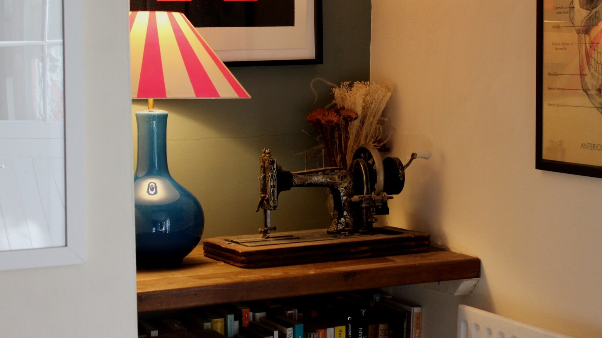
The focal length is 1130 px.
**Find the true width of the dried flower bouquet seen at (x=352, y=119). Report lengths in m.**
0.21

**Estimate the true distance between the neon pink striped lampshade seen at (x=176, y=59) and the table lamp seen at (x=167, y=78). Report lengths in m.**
0.05

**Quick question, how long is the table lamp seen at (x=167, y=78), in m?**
0.51

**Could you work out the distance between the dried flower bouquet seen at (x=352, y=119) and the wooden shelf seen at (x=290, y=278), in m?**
0.54

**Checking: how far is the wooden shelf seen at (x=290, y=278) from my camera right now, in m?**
2.19

